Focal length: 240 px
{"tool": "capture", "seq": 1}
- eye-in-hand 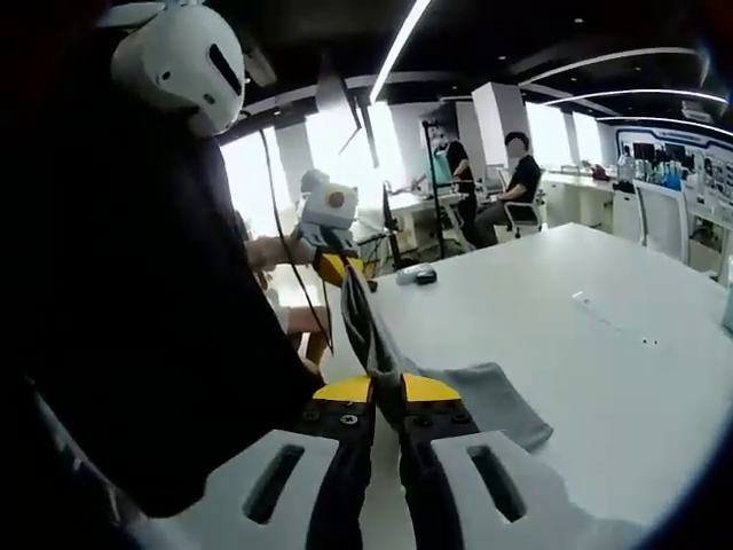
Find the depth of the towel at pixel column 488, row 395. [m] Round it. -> 0.3
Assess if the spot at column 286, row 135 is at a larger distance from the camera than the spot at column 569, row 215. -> Yes
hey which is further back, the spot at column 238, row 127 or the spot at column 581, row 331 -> spot at column 238, row 127
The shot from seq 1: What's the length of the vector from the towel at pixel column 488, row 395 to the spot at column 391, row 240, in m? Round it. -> 0.9
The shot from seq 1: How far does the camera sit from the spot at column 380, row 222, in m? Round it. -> 0.9
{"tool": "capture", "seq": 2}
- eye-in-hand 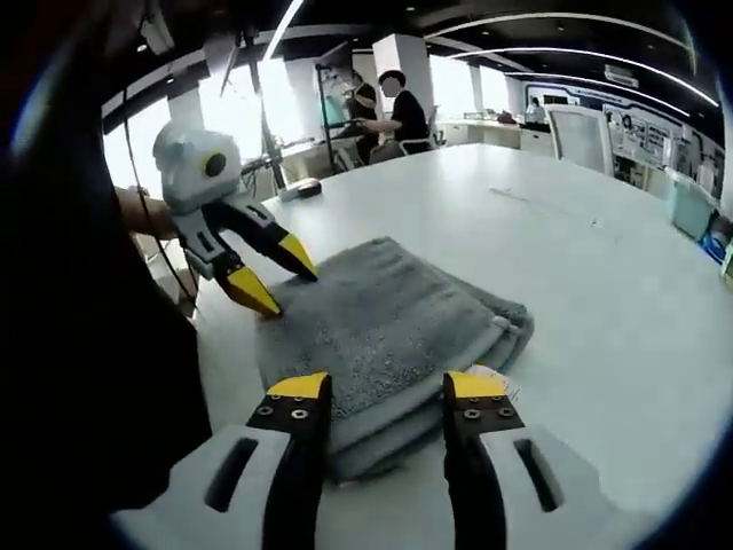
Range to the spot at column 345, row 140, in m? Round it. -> 2.0
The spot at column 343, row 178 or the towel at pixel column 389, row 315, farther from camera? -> spot at column 343, row 178
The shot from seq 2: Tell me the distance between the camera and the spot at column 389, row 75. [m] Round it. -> 1.7
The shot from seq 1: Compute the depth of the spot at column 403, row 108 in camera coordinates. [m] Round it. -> 4.1
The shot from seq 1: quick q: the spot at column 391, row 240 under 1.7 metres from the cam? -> Yes
